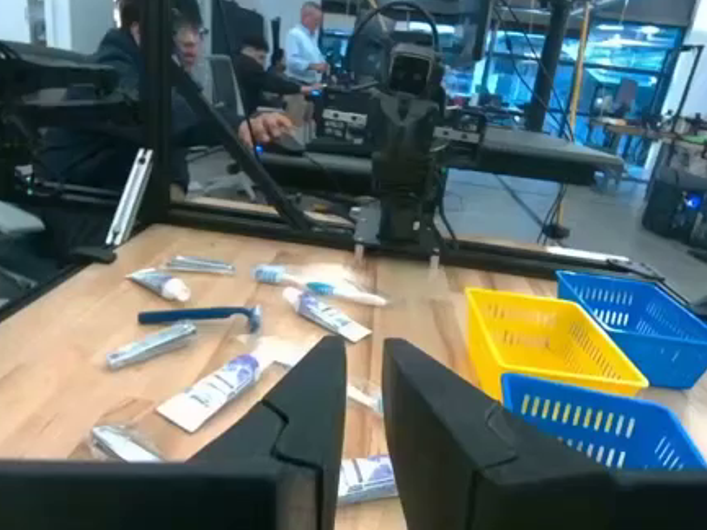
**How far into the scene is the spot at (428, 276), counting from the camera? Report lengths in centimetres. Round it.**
The camera is 71 centimetres from the spot at (428, 276).

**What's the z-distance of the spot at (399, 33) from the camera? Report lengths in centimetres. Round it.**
I'd estimate 63 centimetres.

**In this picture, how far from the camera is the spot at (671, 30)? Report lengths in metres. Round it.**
Estimated at 4.51 metres.

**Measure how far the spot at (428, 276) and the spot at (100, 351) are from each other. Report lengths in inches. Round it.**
~17 inches

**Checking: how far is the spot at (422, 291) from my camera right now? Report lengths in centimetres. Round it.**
66 centimetres.

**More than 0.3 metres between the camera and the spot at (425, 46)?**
Yes

